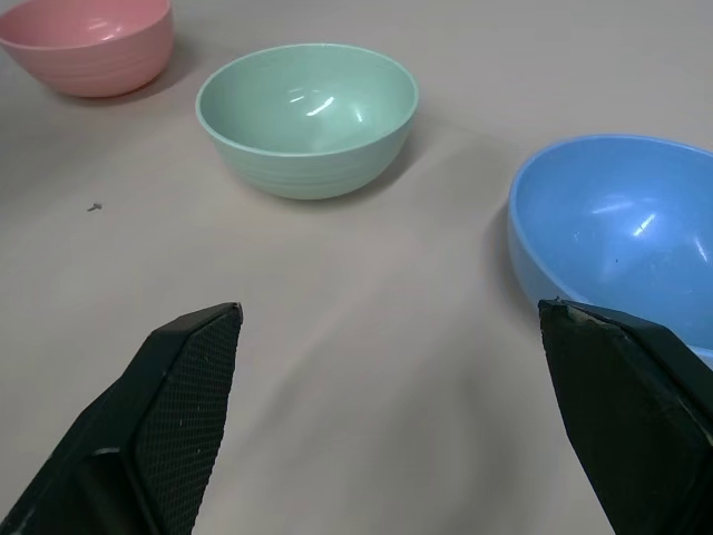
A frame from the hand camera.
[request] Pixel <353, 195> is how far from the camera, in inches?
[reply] About 10.9 in
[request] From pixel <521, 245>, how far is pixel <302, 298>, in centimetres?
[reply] About 11.0 cm
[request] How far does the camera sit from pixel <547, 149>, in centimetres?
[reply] About 21.4 cm
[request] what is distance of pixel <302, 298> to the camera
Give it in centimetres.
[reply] About 22.9 cm
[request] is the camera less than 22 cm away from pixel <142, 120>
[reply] No
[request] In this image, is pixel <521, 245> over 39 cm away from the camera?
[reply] No
